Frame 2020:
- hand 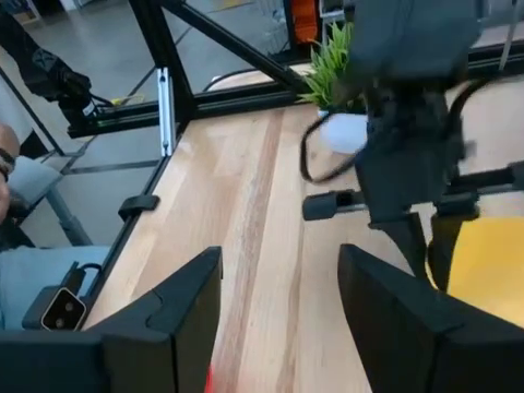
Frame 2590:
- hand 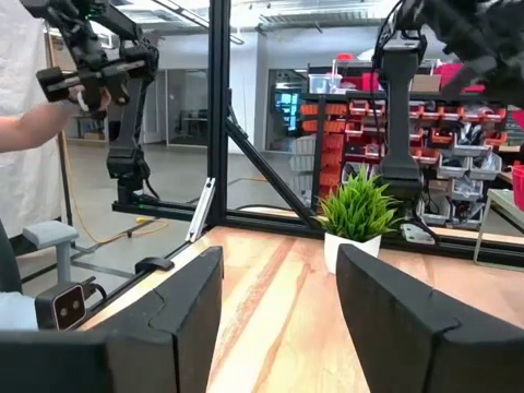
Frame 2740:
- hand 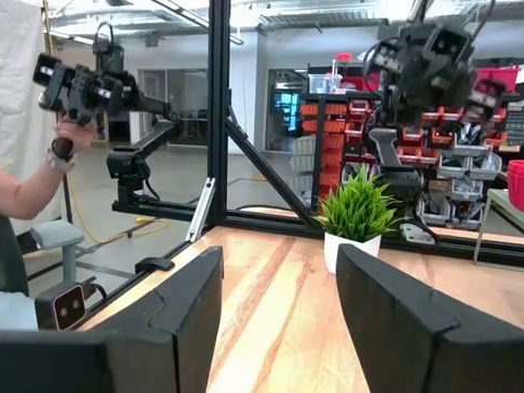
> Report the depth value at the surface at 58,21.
4174 millimeters
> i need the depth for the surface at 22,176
2400 millimeters
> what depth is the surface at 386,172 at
674 millimeters
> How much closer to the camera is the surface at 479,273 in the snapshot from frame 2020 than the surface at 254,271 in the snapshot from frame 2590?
281 millimeters
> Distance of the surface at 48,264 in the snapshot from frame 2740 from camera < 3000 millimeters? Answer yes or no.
yes
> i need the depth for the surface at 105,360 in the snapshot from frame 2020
36 millimeters
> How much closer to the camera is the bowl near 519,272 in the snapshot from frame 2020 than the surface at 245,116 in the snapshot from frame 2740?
4618 millimeters
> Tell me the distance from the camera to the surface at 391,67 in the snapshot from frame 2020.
199 millimeters
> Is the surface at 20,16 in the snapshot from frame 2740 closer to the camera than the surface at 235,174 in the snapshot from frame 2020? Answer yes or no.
no
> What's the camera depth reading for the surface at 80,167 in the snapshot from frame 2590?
3987 millimeters
